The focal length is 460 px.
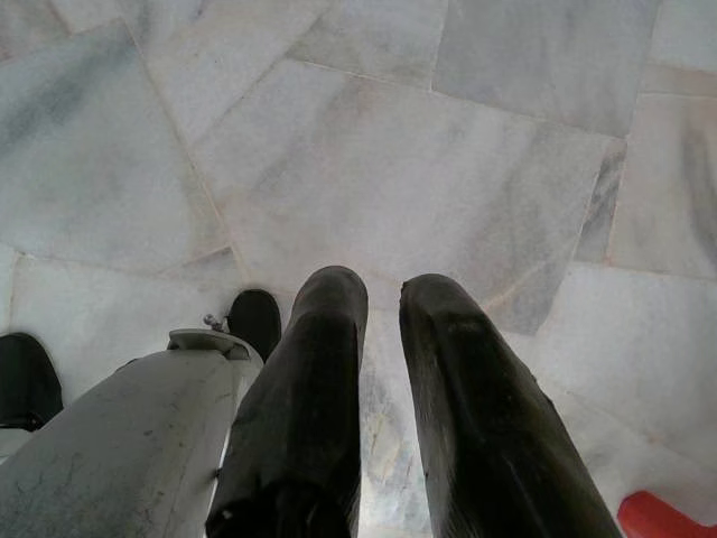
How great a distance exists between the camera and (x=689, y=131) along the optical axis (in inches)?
28.26

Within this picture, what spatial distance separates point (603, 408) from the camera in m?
0.731

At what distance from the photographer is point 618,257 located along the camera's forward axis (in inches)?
28.23

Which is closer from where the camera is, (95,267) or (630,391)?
(95,267)

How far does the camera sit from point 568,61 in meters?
0.692

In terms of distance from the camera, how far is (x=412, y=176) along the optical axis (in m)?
0.676

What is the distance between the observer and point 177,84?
0.633m

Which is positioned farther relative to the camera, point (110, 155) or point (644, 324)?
point (644, 324)

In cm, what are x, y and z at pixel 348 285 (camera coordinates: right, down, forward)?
(-0.2, 0.4, 8.9)

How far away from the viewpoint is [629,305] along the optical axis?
0.724 meters

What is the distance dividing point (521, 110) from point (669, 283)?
0.369 metres

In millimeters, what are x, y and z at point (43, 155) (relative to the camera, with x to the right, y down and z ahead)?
(-429, -148, 620)

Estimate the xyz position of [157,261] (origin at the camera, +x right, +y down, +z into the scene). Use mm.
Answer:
(-282, -3, 641)

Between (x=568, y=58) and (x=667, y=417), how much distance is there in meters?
0.599

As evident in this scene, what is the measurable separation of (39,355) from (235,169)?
14.59 inches

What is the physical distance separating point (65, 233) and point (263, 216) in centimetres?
27.1

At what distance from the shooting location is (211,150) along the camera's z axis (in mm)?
642

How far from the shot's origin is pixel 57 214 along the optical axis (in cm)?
62.4

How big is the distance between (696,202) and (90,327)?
0.943 meters

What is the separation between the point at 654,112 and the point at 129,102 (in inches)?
31.02
